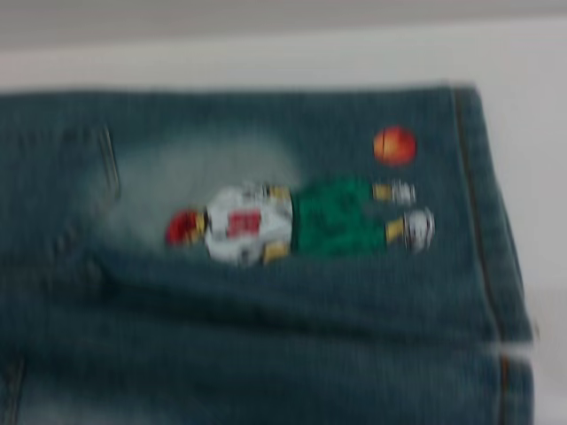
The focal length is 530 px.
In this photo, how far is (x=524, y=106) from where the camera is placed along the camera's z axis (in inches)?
12.27

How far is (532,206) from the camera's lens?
0.908 ft

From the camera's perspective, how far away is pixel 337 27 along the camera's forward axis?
0.372m

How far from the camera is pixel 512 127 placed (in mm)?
305

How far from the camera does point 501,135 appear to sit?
0.304 m

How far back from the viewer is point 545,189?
28.1cm

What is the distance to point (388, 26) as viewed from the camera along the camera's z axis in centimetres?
36.6

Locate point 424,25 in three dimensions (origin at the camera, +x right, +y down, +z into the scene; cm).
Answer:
(9.0, -12.6, 36.1)

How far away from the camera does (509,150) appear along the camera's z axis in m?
0.298

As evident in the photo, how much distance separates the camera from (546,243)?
266 mm
